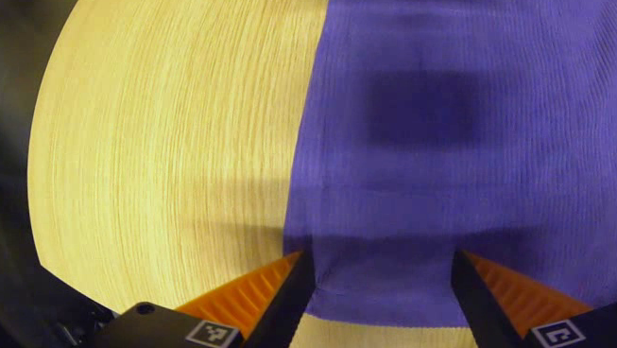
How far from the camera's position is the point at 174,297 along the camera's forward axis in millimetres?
218

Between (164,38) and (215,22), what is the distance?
58 millimetres

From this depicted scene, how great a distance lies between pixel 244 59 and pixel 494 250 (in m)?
0.212

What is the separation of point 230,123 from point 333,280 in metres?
0.130

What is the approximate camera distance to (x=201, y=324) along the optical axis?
0.087 m

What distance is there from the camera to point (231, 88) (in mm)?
198

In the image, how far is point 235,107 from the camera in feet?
0.644

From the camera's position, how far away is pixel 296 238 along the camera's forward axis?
18.0 centimetres

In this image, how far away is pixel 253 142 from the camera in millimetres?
191

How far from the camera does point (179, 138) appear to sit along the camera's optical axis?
21.1cm

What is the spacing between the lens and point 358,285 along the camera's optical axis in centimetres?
17.0

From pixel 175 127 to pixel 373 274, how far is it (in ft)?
0.587

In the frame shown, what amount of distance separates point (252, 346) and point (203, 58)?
0.211 m

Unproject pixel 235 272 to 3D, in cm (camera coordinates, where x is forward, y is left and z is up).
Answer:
(19.7, 5.3, -7.7)

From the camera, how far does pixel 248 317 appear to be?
0.103m

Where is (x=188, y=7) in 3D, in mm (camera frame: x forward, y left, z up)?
(218, 119, 160)

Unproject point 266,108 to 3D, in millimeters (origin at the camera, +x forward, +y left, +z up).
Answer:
(189, 28, 47)
